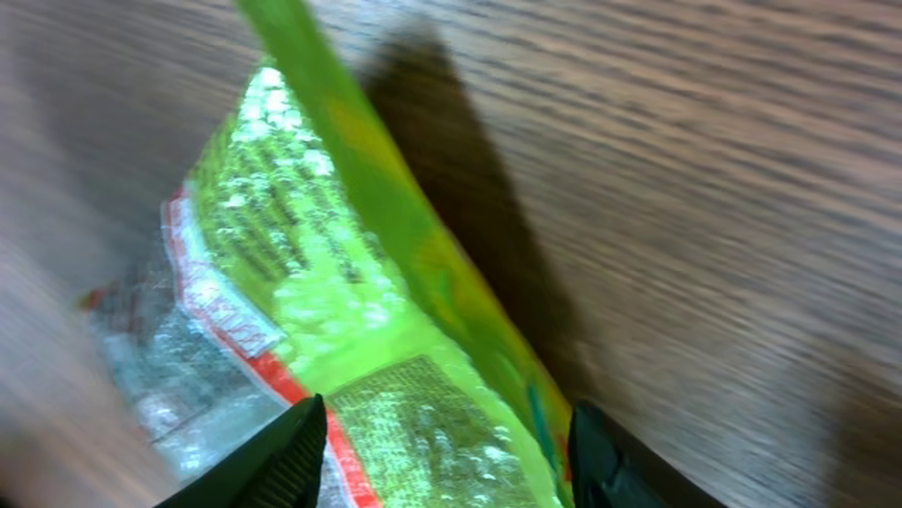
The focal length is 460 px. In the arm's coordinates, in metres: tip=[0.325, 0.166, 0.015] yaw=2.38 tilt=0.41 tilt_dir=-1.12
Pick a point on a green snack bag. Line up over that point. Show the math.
Green snack bag: pixel (307, 291)
Where the gripper would land: (460, 398)
Gap right in the picture ~ -0.036 m
Gap up in the picture ~ 0.021 m
Picture right, in the arm's axes = (cos(yaw), sin(yaw)) = (cos(2.38), sin(2.38)) = (-0.724, 0.690)
Picture up, in the arm's axes = (-sin(yaw), cos(yaw)) = (-0.690, -0.724)
Move = gap right * picture right + gap up * picture up = -0.036 * (-0.724, 0.690) + 0.021 * (-0.690, -0.724) = (0.012, -0.040) m
Target = tip + move = (0.325, 0.166) + (0.012, -0.040) = (0.337, 0.126) m
Distance to move = sqrt(0.012**2 + (-0.040)**2) = 0.042 m
Lined up before the move (within 0.02 m)? 0.042 >= 0.02, so no
